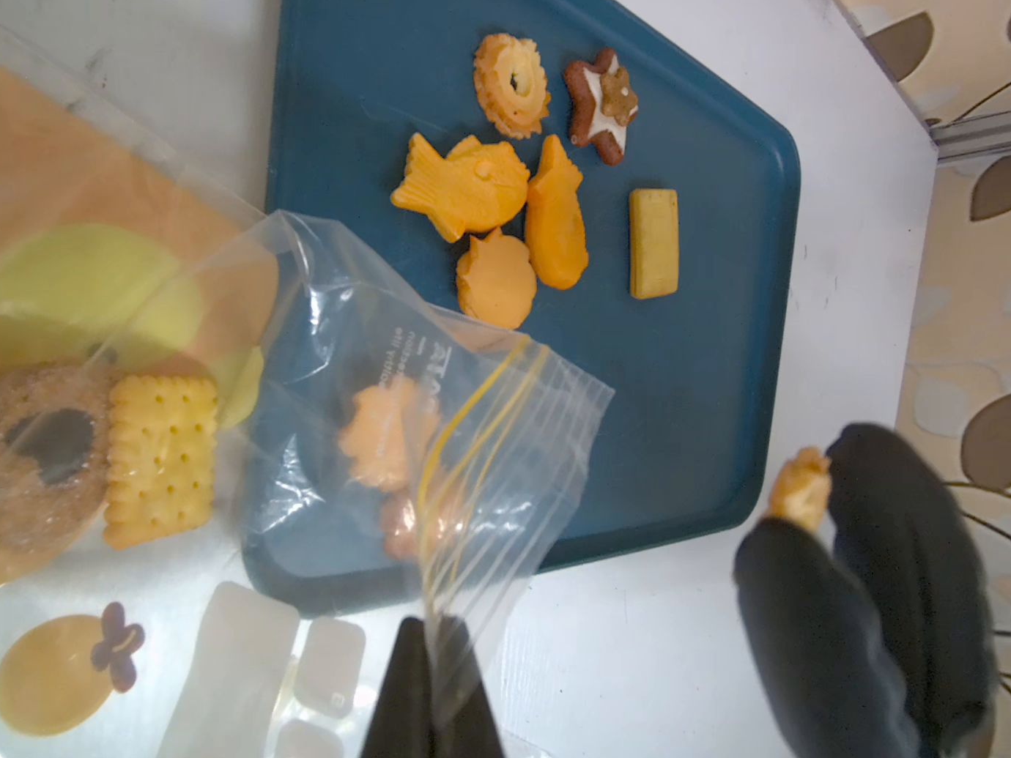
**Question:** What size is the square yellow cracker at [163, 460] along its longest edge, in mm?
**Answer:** About 50 millimeters.

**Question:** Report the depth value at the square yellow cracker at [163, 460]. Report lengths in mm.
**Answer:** About 151 millimeters.

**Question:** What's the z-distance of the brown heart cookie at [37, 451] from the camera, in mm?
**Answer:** About 138 millimeters.

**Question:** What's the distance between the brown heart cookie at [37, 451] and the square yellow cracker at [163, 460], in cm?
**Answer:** About 3.2 centimeters.

